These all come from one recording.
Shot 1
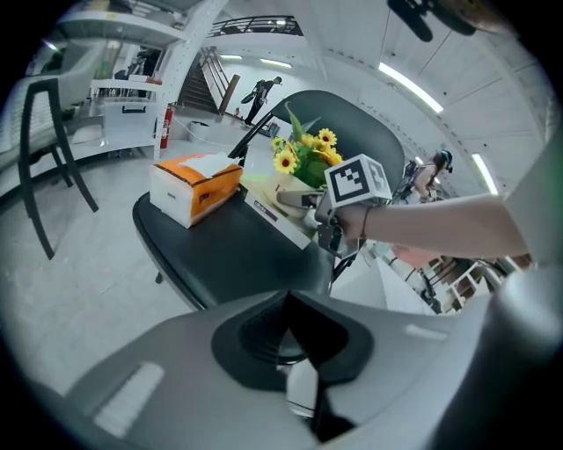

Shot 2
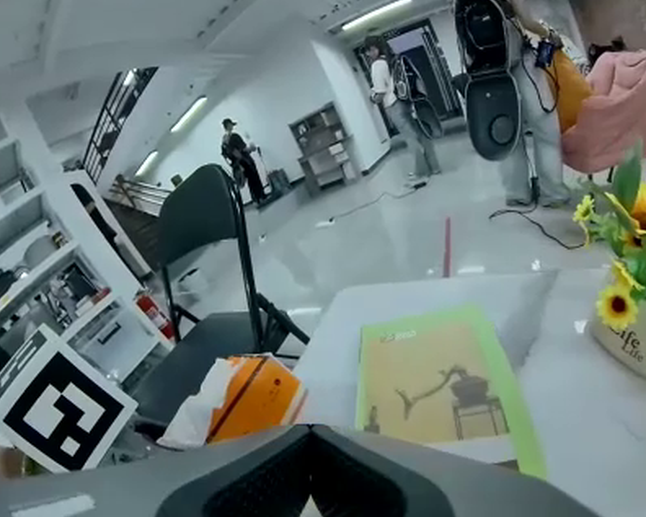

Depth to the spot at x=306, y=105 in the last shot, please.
Depth: 386.2 cm.
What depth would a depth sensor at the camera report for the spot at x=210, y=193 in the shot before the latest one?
Depth: 19.0 cm.
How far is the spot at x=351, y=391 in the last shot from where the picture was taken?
The camera is 28.1 cm from the spot at x=351, y=391 in the last shot.
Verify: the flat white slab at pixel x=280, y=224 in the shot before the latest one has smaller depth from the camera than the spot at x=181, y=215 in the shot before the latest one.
No
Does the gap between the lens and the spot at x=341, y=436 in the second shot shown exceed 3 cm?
Yes
